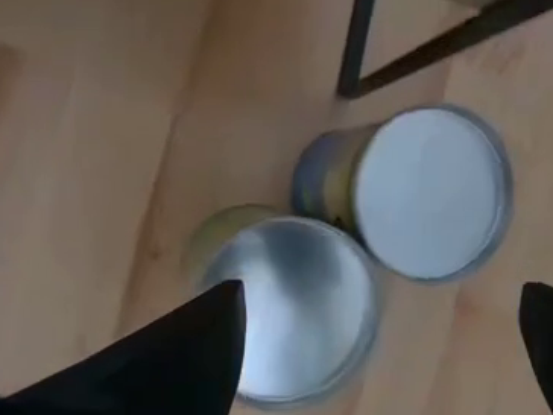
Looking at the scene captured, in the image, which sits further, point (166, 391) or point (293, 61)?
point (293, 61)

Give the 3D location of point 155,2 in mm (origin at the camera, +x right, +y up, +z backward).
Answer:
(-57, 99, -250)

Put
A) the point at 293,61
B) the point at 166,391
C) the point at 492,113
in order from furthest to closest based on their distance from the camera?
the point at 492,113 → the point at 293,61 → the point at 166,391

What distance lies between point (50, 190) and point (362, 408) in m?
0.201

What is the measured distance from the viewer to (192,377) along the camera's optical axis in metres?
0.078

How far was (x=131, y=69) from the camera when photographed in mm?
249

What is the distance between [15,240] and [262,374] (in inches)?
5.51

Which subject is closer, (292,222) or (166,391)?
(166,391)

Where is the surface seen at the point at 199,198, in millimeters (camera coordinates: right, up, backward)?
(-38, 4, -258)

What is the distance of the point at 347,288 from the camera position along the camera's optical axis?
176 millimetres

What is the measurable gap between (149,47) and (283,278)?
0.143 meters

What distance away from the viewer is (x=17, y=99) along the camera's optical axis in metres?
0.240

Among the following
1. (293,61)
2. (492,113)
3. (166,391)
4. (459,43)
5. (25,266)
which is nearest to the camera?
(166,391)

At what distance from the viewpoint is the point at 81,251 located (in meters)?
0.248

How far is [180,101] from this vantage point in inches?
9.99

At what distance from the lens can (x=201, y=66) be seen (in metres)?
0.255

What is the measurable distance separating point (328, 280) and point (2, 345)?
0.163 metres

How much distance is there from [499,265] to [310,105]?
15.5cm

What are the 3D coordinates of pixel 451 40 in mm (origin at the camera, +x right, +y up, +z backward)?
(55, 53, -150)

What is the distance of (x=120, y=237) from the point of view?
0.251 m

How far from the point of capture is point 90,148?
0.811ft

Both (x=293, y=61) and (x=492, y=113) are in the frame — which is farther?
(x=492, y=113)

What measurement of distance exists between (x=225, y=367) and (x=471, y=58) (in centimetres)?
25.9
